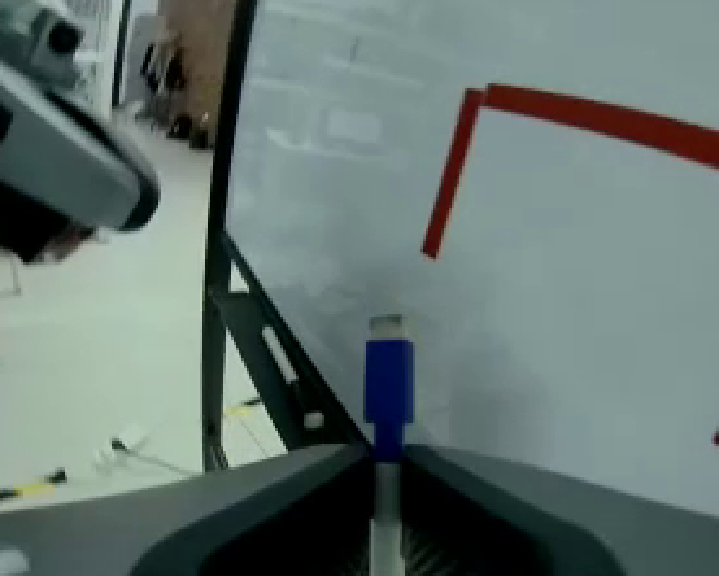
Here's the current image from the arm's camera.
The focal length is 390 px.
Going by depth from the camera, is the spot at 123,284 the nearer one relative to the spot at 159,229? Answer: Yes.
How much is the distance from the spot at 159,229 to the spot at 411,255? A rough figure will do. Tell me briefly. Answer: Around 2.52 m.
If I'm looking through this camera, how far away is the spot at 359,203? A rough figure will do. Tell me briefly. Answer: Around 0.23 m.
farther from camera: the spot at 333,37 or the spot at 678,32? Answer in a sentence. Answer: The spot at 333,37 is further away.
